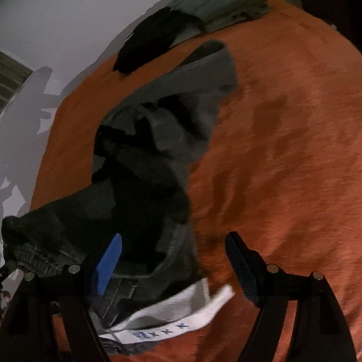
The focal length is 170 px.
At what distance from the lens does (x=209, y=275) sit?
162 mm

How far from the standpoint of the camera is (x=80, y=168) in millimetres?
400

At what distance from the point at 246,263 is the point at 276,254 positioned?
0.284 feet

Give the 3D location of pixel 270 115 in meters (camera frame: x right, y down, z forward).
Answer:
(0.119, -0.088, 0.194)

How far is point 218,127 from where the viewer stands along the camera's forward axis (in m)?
0.226

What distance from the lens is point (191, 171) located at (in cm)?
22.2

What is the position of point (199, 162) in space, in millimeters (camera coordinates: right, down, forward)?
(24, -24, 222)

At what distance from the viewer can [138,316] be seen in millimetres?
125

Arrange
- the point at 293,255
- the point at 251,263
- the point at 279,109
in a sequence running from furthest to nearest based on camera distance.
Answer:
the point at 279,109, the point at 293,255, the point at 251,263

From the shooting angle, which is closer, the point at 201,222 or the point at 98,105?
the point at 201,222

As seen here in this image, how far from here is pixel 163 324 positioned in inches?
4.76

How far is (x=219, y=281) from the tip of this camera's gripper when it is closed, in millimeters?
83

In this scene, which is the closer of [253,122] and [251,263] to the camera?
[251,263]

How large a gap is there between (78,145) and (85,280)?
0.515m

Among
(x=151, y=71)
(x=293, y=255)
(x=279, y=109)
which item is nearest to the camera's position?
(x=293, y=255)

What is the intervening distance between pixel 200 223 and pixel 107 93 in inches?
20.73

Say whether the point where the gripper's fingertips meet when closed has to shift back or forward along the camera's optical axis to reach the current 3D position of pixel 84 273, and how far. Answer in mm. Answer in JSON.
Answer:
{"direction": "back", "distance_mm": 62}

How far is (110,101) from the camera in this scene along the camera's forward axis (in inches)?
17.49

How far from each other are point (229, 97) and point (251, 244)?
205 millimetres

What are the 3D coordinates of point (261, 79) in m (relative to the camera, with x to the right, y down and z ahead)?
(0.127, -0.159, 0.215)

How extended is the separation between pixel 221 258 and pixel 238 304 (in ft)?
0.181

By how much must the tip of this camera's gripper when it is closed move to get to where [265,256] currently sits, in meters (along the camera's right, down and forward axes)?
(0.090, 0.031, 0.015)

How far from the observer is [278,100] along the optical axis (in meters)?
0.193

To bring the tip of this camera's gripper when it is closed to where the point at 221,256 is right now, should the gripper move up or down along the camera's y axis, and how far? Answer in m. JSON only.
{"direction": "down", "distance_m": 0.037}

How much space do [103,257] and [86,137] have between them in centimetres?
46.1

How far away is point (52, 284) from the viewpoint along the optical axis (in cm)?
5.4

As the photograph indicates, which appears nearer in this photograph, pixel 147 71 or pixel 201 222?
pixel 201 222
